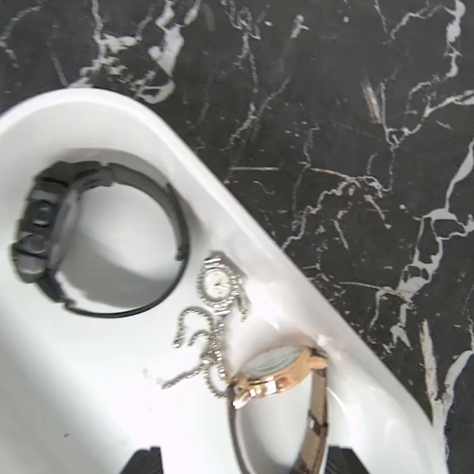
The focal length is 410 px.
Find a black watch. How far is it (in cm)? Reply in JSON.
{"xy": [40, 250], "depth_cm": 18.1}
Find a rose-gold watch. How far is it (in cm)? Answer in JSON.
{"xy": [280, 367], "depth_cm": 19.7}
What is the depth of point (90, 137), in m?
0.20
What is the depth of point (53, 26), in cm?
25.2
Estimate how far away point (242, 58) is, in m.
0.26
